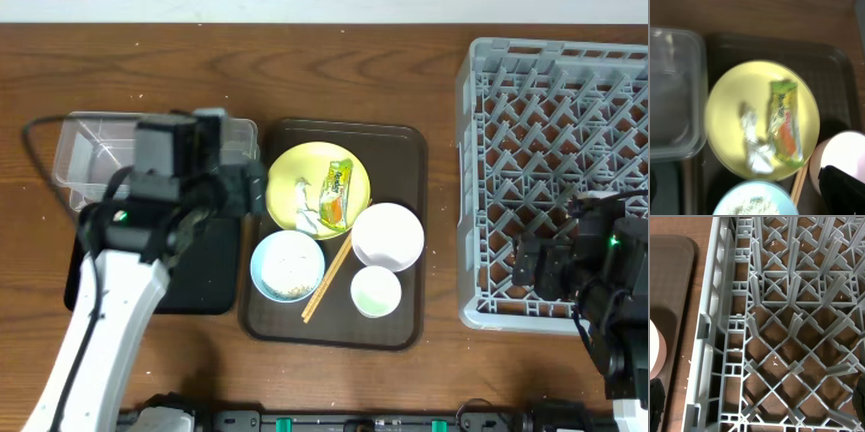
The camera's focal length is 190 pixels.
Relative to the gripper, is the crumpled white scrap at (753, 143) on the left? no
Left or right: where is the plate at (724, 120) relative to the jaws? left
